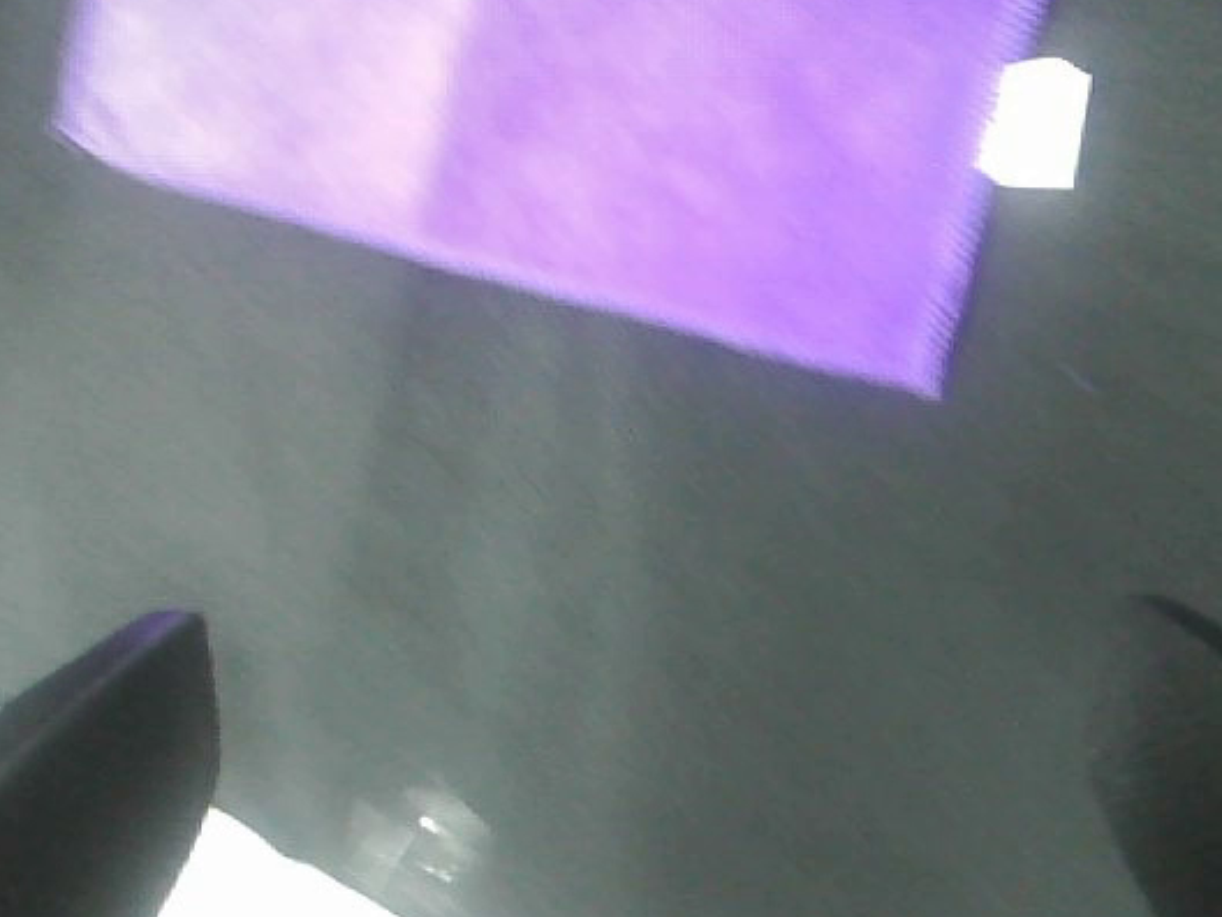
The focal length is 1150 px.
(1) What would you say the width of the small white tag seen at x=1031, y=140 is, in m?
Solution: The span of the small white tag seen at x=1031, y=140 from edge to edge is 0.019 m.
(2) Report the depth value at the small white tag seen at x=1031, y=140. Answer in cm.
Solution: From the viewpoint of this photo, the small white tag seen at x=1031, y=140 is 25.3 cm away.
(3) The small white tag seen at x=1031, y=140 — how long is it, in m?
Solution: In real life, the small white tag seen at x=1031, y=140 is about 0.027 m long.
